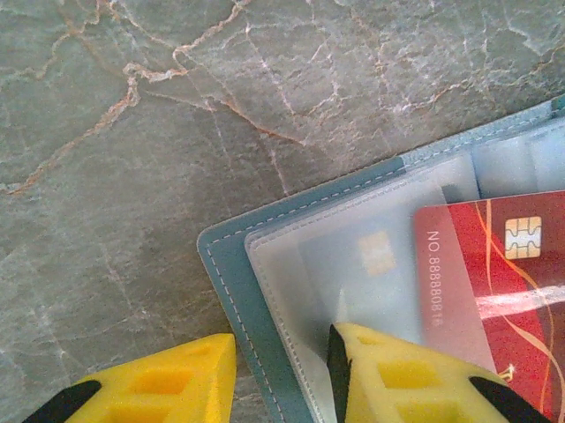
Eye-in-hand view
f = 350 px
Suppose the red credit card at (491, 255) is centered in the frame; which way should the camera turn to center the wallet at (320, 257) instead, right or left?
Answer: Left
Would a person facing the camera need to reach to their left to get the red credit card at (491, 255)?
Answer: Yes
